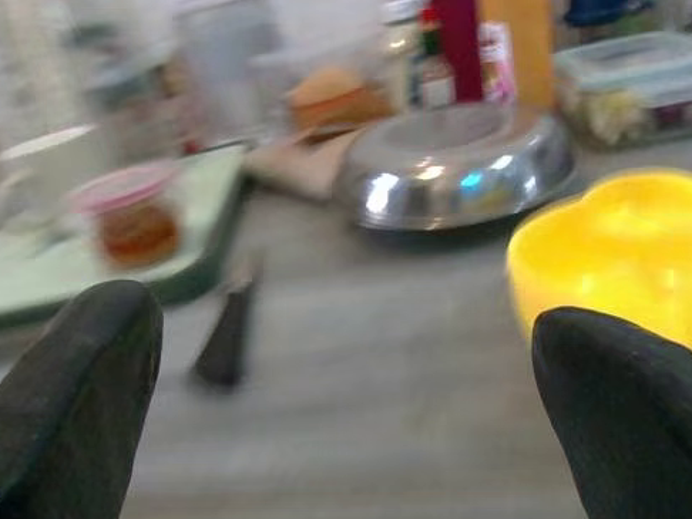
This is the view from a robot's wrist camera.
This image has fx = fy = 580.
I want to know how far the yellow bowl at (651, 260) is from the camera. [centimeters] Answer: Depth: 27.0 centimeters.
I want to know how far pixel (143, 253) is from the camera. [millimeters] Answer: It's 402 millimeters away.
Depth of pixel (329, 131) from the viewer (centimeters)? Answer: It's 51.2 centimeters away.
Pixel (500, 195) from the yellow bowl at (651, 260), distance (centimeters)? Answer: The distance is about 11.4 centimeters.
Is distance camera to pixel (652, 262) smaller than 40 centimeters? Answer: Yes.
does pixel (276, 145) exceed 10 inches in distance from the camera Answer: Yes.
